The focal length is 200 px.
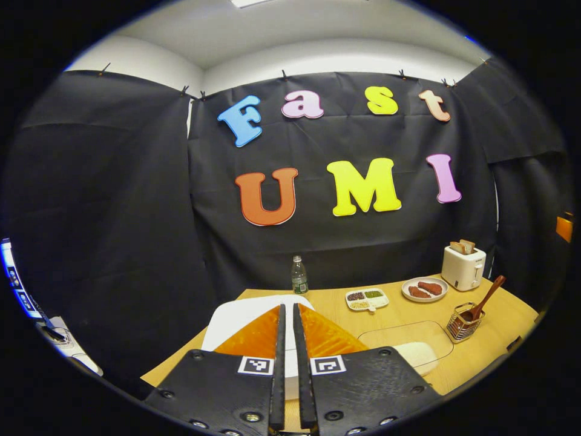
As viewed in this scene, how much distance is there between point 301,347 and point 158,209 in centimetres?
92.4

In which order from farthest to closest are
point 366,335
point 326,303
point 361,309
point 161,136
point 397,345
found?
point 161,136
point 326,303
point 361,309
point 366,335
point 397,345

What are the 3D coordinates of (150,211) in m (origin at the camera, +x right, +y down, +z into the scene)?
(-0.639, -0.036, 0.708)

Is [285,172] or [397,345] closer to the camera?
[397,345]

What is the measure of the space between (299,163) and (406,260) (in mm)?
773

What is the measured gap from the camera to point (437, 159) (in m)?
0.750

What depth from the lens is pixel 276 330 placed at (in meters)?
0.102

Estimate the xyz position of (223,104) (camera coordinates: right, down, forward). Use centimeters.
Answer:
(-41.3, -78.9, 93.5)

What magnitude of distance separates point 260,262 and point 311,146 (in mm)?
711

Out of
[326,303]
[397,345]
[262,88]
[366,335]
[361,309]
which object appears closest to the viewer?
[397,345]

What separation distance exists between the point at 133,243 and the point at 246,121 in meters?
0.905

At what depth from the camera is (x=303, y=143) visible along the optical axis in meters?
0.913

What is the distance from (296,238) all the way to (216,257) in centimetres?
45.8

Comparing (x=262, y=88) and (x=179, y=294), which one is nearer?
(x=179, y=294)

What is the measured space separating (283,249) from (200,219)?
48.8cm

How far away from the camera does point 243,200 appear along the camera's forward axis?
0.954 metres

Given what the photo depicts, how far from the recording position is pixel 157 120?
0.697 m

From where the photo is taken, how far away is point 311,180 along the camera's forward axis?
911mm

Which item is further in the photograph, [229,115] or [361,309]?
[229,115]

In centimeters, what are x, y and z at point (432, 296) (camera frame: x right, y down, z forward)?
(51.9, 32.5, 50.6)

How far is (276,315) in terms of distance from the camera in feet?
0.414

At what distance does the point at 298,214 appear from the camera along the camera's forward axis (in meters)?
0.919

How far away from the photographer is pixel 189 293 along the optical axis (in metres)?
0.826
